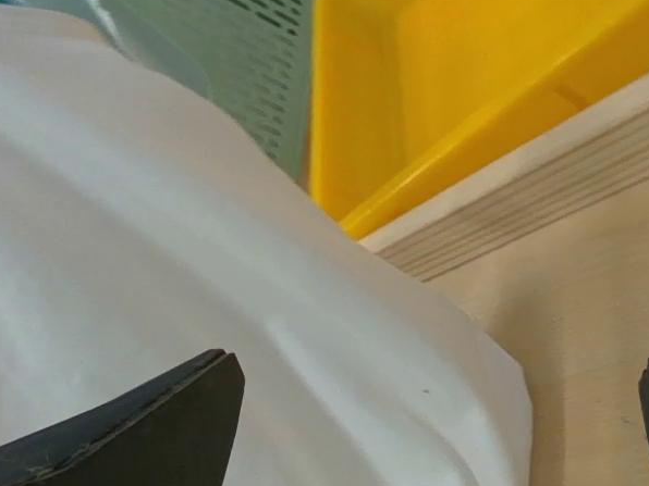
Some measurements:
which one closer to camera, pixel (378,250) or pixel (339,374)? pixel (339,374)
which is nearer, pixel (138,407) or pixel (192,10) pixel (138,407)
Let me know the depth of pixel (554,457). Give it in millimeters. Leave out the unit. 307
What's the camera's distance to pixel (523,474) (millimeters)? Leave out the unit. 272
